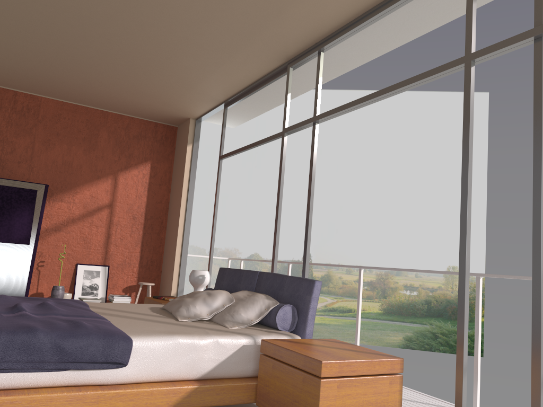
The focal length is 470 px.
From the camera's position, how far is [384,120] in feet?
78.2

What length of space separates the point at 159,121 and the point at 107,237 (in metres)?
2.00

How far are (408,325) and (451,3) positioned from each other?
20.6m

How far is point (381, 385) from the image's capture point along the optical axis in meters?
2.51

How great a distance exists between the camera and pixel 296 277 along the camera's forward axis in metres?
3.53

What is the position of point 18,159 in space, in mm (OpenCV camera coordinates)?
(-3503, -607, 6520)

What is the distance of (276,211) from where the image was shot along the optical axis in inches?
187

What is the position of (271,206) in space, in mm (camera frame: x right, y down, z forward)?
(14, 177, 24140)

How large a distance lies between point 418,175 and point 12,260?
798 inches

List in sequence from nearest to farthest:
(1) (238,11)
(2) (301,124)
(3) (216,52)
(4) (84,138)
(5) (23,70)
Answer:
(1) (238,11)
(2) (301,124)
(3) (216,52)
(5) (23,70)
(4) (84,138)

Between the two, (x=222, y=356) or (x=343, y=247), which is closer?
(x=222, y=356)

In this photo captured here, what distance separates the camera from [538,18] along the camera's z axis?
2.61 m

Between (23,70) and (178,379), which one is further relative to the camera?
(23,70)

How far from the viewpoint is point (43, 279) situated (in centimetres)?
656

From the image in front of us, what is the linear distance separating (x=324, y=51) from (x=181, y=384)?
325 centimetres

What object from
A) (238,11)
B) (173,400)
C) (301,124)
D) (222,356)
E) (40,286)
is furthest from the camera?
(40,286)

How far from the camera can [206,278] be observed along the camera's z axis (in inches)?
192

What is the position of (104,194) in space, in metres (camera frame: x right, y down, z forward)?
(-2.50, -0.13, 7.06)

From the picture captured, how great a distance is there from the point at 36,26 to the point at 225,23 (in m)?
1.95

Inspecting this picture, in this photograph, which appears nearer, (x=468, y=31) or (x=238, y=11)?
(x=468, y=31)

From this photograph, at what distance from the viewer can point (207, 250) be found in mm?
24359

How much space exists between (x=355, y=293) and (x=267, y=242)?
4982 millimetres

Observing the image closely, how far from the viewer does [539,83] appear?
2.55 metres
